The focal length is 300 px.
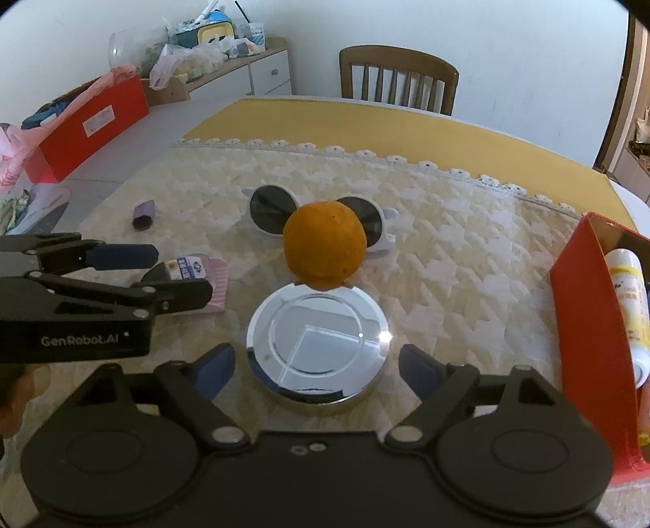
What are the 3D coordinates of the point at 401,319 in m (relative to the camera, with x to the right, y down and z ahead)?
(0.052, 0.026, 0.183)

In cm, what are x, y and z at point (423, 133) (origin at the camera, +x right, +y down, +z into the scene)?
(13.7, -18.7, 34.5)

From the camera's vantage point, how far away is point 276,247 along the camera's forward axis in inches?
8.98

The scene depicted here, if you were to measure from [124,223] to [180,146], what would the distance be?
16.7 centimetres

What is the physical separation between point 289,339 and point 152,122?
579 mm

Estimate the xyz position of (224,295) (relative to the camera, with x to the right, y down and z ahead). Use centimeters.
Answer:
(-6.3, 1.2, 19.8)

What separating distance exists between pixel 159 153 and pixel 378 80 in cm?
86.8

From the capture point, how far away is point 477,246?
0.218 metres

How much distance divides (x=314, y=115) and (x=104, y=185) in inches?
12.68

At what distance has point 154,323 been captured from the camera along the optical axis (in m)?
0.190

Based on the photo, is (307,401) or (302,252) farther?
(302,252)

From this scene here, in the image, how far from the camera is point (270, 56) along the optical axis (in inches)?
31.92

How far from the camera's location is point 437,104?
801mm

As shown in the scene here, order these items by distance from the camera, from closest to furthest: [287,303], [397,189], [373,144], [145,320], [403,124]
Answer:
[145,320]
[287,303]
[397,189]
[373,144]
[403,124]

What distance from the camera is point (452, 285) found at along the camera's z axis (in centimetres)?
19.6

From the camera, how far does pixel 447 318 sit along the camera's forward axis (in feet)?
0.592

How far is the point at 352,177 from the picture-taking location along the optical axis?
0.284 m

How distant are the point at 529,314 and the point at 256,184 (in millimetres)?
267

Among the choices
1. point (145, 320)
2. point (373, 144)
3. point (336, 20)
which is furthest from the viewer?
point (336, 20)

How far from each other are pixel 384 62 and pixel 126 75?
0.795 metres

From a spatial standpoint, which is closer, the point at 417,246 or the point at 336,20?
the point at 417,246

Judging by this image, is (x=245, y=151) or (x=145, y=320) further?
(x=245, y=151)

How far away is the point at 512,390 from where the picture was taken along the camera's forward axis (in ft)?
0.221
